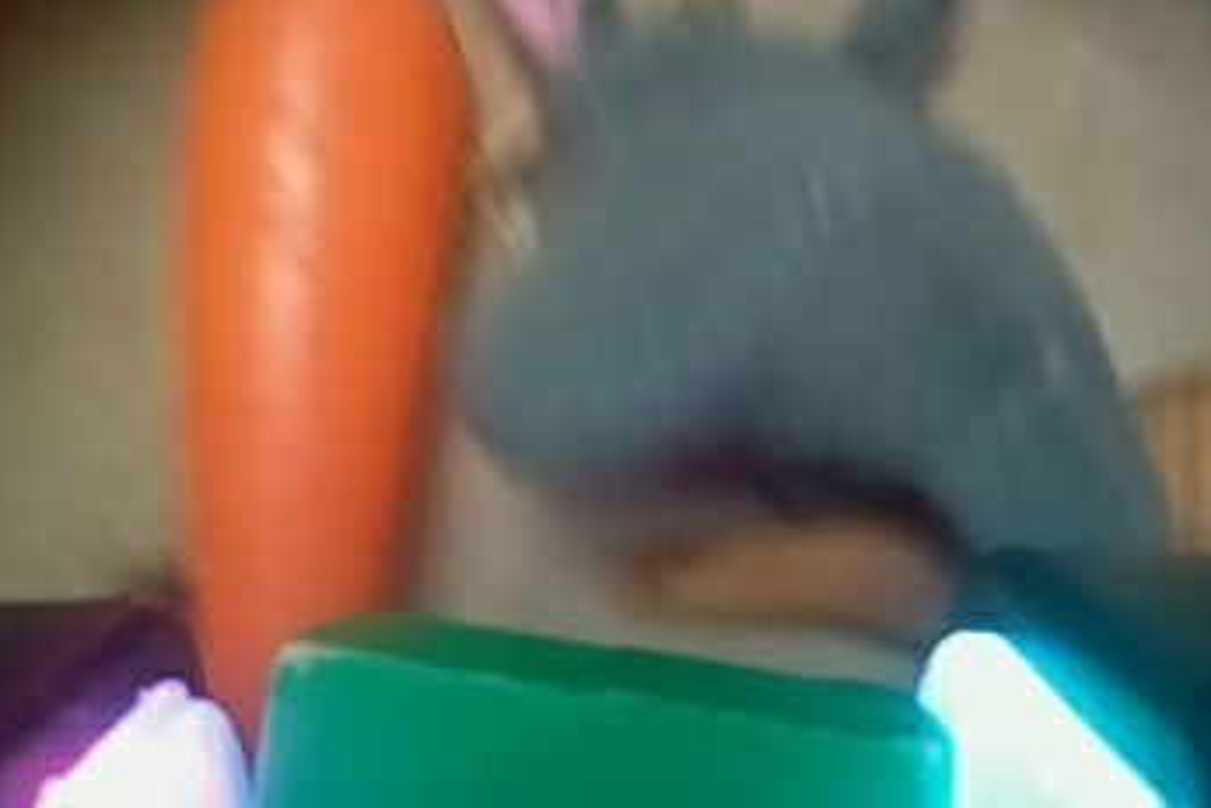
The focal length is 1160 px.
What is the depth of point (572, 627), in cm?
12.7
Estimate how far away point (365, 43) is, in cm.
11.5
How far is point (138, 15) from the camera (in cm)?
14.9
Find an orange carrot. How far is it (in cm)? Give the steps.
Position in the image: (320, 285)
Edge pixels: (176, 332), (445, 348)
Size in pixels = sqrt((445 - 176)^2 + (348 - 332)^2) = 269 px
Actual size: about 2.7 cm
Distance from the camera = focal length * actual size / size in pixels = 1160 * 2.7 / 269 = 11.6 cm
